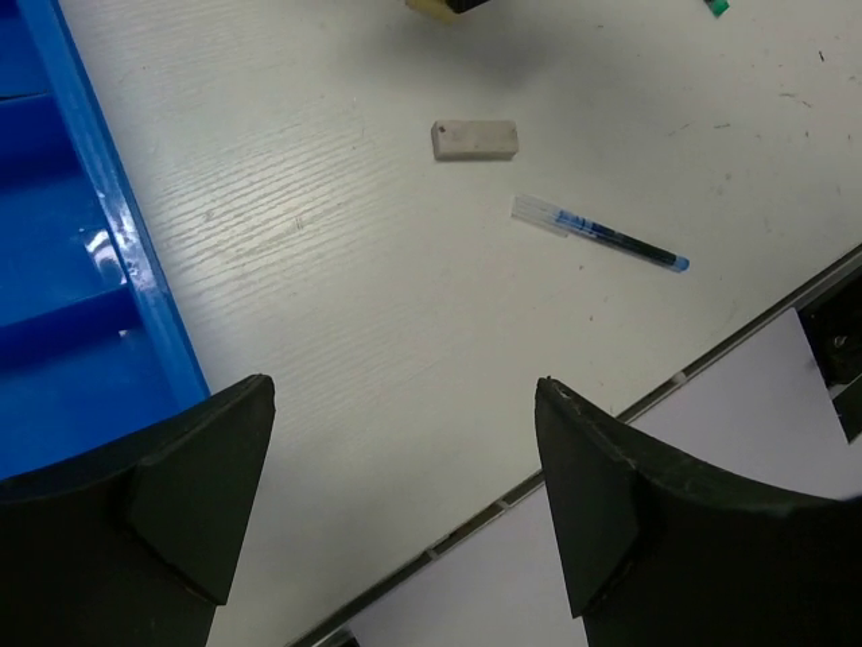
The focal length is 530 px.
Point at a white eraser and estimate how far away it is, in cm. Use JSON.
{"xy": [459, 140], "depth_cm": 32.3}
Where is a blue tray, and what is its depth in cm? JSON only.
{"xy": [97, 356], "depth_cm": 26.1}
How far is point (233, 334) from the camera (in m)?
0.28
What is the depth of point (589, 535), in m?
0.10
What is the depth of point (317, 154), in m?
0.30
